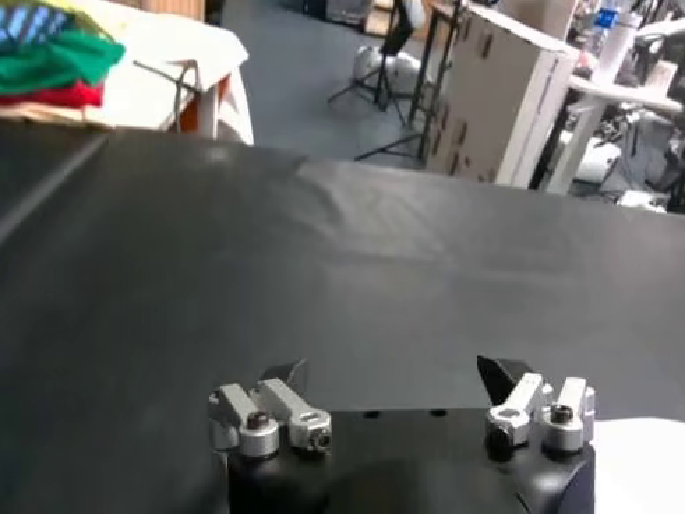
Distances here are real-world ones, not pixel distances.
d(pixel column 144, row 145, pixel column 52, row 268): 21.6 cm
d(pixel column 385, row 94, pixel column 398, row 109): 22.8 cm
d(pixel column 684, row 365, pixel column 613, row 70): 124.7 cm
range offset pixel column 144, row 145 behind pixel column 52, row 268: 17.3 cm
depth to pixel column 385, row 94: 359.5 cm
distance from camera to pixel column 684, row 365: 36.5 cm
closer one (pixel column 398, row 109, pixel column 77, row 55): pixel column 77, row 55
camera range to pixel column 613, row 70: 130.0 cm
